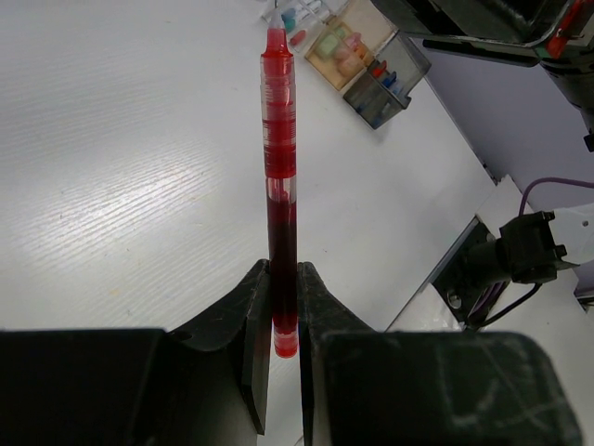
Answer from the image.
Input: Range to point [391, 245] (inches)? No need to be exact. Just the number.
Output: 20
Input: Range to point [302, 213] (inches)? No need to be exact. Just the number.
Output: 17
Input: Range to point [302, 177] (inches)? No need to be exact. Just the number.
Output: 18
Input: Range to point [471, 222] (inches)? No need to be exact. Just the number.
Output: 25
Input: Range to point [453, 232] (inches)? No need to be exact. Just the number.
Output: 23
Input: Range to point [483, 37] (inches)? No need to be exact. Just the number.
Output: 4
